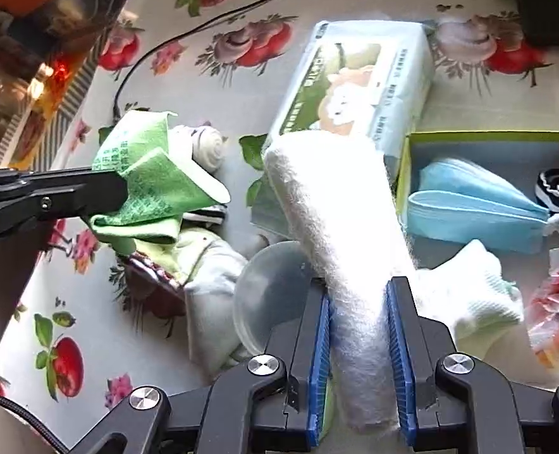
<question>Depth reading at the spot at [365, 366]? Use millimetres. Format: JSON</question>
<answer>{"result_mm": 108}</answer>
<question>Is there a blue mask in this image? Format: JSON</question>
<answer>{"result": true}</answer>
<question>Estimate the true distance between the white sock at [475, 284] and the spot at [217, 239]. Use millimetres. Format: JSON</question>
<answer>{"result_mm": 185}</answer>
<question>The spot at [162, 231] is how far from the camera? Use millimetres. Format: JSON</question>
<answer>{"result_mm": 169}</answer>
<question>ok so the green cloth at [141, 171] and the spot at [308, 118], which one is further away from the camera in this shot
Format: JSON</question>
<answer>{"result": "spot at [308, 118]"}</answer>
